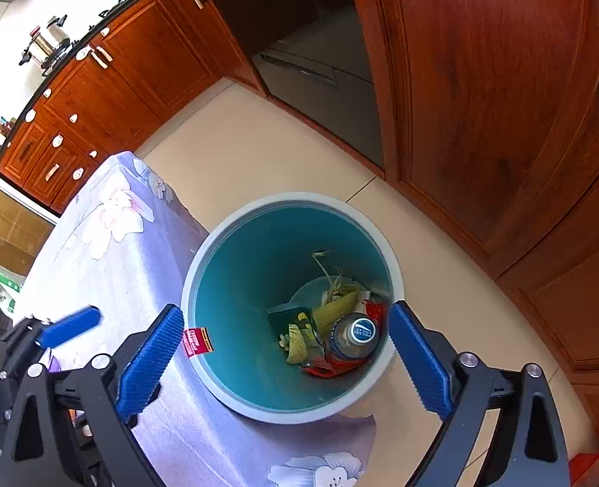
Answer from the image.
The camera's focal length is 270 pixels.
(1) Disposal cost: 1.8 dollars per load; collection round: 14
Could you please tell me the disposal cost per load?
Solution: 1.8 dollars
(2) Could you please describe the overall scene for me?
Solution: The view looks down into a round teal bin with some mixed waste at the bottom, with blue-padded gripper fingers on either side. A lilac cloth with a flower pattern lies to the left, over a beige tiled floor. Reddish-brown wooden cabinets and a dark counter suggest that this is a kitchen.
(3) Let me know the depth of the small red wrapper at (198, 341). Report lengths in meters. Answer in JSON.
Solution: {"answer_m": 0.259}
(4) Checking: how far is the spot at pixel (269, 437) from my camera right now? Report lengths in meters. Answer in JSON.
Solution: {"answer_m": 0.215}
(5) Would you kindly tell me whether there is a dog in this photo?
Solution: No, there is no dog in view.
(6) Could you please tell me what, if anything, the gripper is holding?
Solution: The gripper is open and does not appear to be holding anything.
